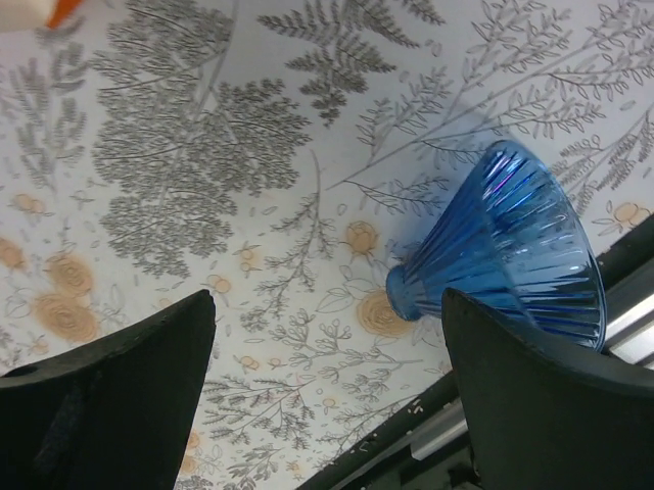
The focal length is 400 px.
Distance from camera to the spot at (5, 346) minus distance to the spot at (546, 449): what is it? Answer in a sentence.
How much farther the spot at (5, 346) is than the spot at (546, 449) from the camera: 8.6 inches.
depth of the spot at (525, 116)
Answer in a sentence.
In camera coordinates, the spot at (525, 116) has a depth of 7.1 inches.
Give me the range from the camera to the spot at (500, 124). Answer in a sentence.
The camera is separated from the spot at (500, 124) by 7.2 inches.
